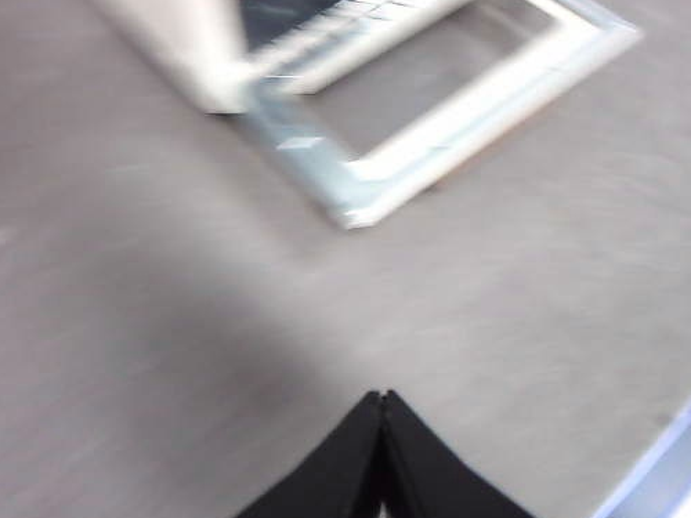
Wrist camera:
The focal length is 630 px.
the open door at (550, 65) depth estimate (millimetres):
491
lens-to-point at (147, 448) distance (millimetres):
393
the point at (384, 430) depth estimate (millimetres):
108
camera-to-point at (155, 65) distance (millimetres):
573
